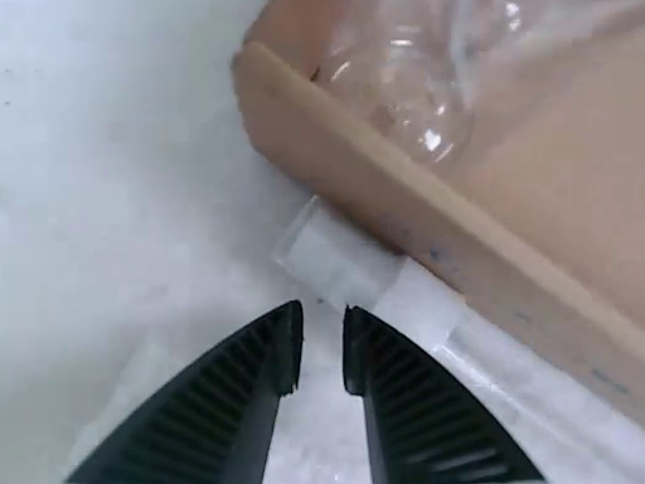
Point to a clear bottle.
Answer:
(425,81)

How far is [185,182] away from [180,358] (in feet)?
0.183

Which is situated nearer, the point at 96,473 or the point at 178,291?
the point at 96,473

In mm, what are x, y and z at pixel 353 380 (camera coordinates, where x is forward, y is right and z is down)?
(130, 7, 32)

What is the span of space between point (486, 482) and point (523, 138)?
14.3cm

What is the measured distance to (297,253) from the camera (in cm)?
17.0

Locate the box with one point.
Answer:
[519, 275]

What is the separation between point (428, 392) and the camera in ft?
0.352

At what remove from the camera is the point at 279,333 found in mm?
130

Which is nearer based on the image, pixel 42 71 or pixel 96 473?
pixel 96 473

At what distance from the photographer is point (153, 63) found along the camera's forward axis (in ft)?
0.625

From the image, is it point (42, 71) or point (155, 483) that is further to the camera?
point (42, 71)

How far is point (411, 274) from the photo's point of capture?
166 mm

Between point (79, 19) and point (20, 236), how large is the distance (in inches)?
2.85

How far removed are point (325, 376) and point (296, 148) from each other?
72 millimetres

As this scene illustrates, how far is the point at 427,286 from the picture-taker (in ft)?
0.544

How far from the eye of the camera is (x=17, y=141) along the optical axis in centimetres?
18.1

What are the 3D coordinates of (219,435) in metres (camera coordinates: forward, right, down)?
(0.097, -0.017, 0.033)

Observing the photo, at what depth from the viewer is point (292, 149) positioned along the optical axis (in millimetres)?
154
